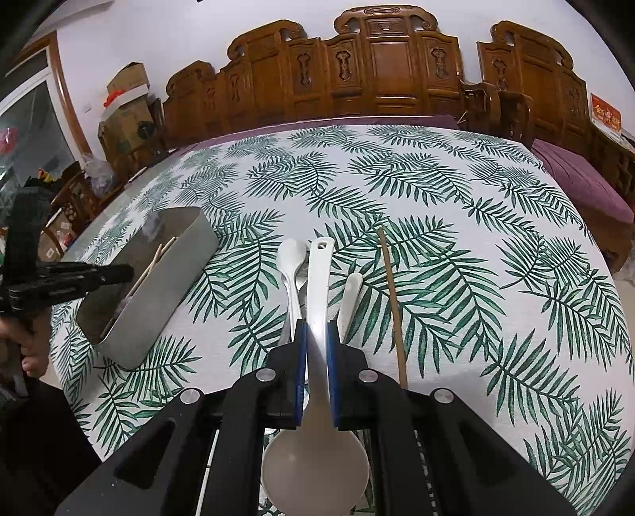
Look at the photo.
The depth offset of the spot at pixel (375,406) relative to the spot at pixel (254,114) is -1173mm.
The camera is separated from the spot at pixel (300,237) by 277mm.
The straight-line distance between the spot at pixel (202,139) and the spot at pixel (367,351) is 1852mm.
